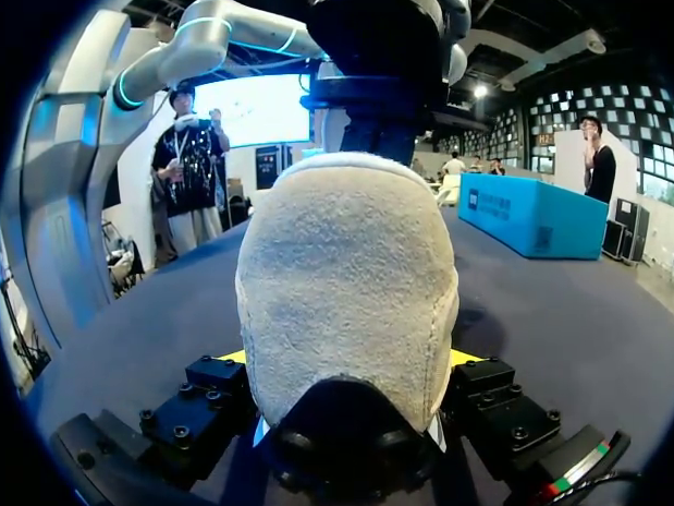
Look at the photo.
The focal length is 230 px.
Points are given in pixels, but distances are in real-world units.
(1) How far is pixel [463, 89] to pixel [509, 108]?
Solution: It's about 1.57 m.
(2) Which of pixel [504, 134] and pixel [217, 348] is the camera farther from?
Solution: I'd go with pixel [504, 134].
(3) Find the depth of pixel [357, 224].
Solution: I'd estimate 0.06 m.
